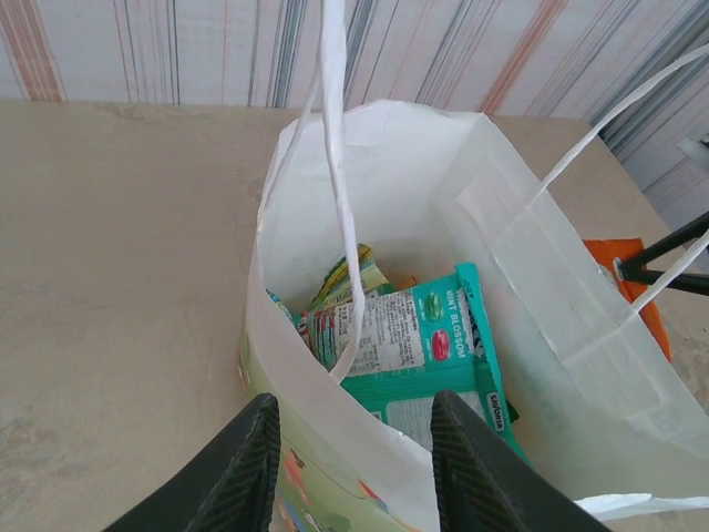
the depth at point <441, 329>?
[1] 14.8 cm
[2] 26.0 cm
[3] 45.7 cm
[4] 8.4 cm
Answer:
[2] 26.0 cm
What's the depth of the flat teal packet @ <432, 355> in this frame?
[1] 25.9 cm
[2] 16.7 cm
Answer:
[1] 25.9 cm
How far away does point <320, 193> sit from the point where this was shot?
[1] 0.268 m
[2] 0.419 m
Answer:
[1] 0.268 m
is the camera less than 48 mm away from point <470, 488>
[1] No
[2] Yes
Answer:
[1] No
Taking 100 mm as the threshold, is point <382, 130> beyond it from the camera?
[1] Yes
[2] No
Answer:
[1] Yes
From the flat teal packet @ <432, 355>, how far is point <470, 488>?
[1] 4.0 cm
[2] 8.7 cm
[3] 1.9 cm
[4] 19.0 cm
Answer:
[4] 19.0 cm
